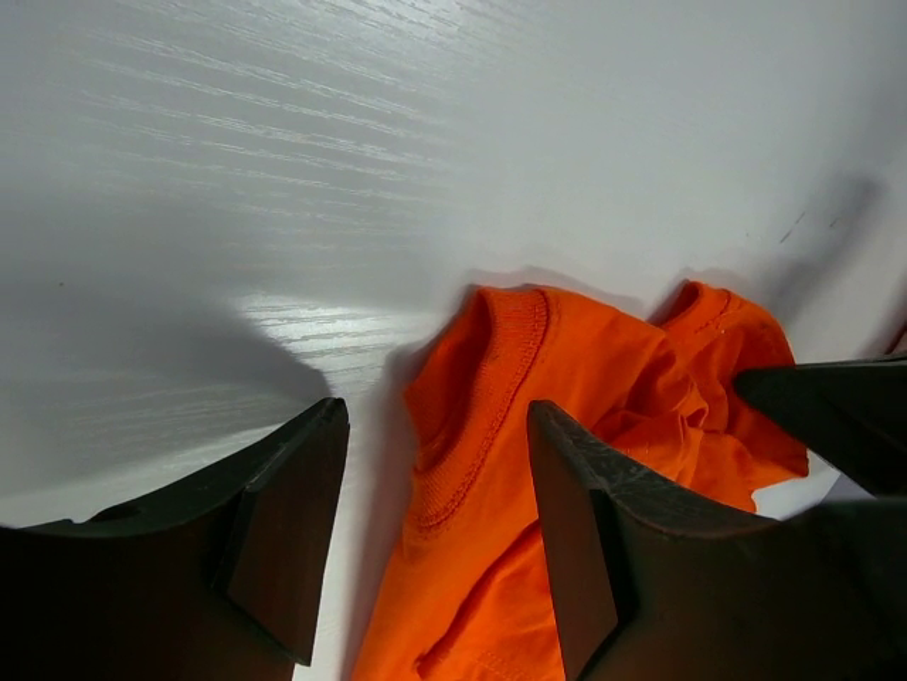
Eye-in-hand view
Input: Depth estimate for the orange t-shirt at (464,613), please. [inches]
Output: 9.5 in
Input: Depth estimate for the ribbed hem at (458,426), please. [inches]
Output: 6.4 in
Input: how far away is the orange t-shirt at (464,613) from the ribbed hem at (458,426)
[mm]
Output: 121 mm
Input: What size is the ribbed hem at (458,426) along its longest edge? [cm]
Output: 6.5 cm
